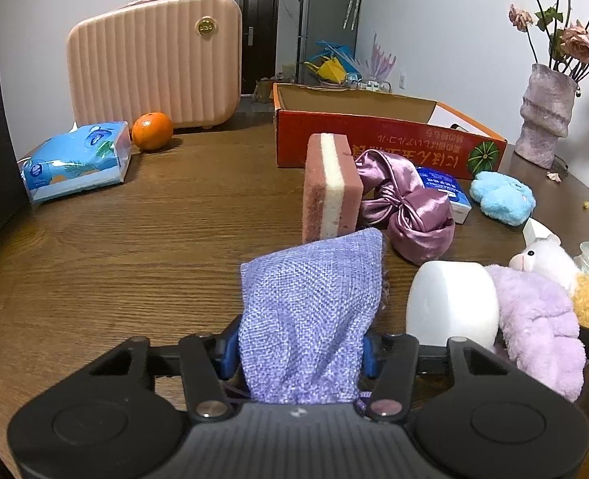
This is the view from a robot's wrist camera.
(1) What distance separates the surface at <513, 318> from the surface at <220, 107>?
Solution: Approx. 0.469 m
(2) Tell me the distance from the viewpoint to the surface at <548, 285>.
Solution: Approx. 0.124 m
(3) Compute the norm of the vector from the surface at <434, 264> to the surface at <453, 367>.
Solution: Approx. 0.076 m
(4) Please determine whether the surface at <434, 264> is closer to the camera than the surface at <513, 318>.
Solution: Nope
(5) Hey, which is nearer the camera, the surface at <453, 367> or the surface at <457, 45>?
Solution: The surface at <453, 367>
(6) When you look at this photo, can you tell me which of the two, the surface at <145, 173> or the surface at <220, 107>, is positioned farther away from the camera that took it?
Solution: The surface at <220, 107>
